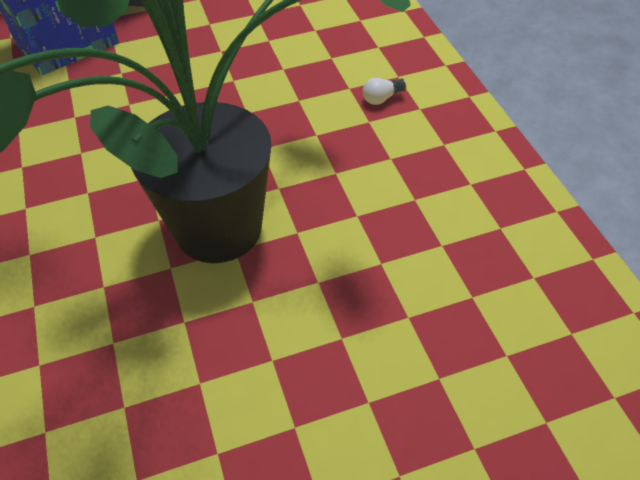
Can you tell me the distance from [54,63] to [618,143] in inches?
46.67

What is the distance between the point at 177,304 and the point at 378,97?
0.799 ft

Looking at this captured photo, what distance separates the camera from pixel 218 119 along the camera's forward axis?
0.436m

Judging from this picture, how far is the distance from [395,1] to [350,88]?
0.805ft

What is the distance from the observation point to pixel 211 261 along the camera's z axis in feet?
1.514

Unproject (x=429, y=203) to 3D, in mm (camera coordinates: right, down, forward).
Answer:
(82, -27, 495)

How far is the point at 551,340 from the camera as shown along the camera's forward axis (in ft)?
1.379

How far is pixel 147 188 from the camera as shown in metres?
0.399

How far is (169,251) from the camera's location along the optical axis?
18.55 inches

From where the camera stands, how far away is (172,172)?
0.356 metres

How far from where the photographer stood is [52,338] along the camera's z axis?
42.9 centimetres

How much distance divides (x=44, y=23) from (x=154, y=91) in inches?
10.93

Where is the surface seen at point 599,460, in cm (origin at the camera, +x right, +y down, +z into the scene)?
(15.8, 12.5, 37.2)

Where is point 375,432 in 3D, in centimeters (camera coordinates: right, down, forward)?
(3.2, 11.3, 38.5)

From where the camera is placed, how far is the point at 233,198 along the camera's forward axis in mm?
402

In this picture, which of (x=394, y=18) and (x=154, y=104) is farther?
(x=394, y=18)

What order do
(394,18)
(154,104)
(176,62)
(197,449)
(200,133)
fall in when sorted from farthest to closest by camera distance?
(394,18) → (154,104) → (200,133) → (197,449) → (176,62)

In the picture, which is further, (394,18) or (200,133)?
(394,18)

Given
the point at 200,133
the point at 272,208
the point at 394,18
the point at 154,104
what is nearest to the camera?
the point at 200,133

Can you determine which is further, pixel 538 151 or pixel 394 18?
pixel 538 151

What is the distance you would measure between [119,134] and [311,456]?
209 millimetres

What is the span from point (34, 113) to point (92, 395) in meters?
0.284

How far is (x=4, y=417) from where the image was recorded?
1.297 feet
